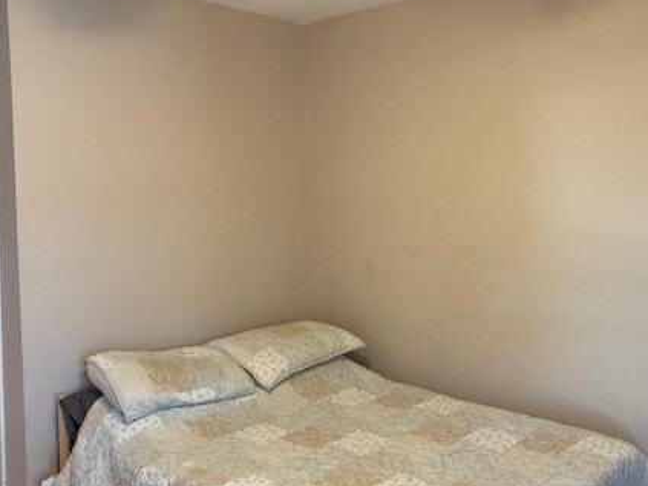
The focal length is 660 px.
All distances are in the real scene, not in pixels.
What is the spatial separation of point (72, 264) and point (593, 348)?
2142 millimetres

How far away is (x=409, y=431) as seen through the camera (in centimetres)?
246

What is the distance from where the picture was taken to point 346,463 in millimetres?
2197

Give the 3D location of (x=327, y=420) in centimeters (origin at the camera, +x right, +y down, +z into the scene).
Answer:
(2, 69, 260)

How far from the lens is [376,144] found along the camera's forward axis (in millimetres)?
3318

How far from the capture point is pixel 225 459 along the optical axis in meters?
2.24

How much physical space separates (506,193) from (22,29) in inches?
81.0

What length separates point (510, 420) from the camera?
2509mm

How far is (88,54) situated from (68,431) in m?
1.54

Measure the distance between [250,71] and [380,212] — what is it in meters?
0.98

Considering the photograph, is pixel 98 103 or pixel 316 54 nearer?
pixel 98 103

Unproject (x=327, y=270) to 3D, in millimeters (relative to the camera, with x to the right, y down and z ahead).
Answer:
(21, 149, 3629)

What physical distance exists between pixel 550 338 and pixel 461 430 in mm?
588

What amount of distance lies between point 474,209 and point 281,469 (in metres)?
1.42

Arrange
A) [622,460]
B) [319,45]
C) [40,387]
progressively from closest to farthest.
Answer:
[622,460] < [40,387] < [319,45]

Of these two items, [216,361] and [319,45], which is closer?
[216,361]

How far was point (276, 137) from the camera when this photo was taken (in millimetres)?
3528

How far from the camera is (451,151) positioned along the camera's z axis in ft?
9.82

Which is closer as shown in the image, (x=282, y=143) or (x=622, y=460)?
(x=622, y=460)

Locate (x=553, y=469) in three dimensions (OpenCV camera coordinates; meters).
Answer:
(0.73, 0.72, 2.08)

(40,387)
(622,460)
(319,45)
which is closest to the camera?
(622,460)

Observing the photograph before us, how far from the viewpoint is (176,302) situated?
123 inches

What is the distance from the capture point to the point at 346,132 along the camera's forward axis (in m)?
3.45
